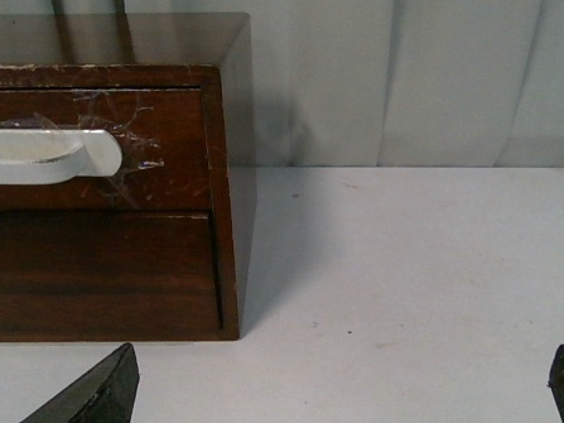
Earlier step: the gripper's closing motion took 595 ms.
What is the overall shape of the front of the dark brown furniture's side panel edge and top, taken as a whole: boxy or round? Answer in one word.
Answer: Boxy
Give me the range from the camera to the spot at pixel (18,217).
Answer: 33.2 cm
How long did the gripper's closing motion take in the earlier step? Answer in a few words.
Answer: 595 ms
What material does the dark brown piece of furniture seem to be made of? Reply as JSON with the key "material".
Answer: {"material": "wood"}
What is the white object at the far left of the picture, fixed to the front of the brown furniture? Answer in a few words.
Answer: A drawer handle
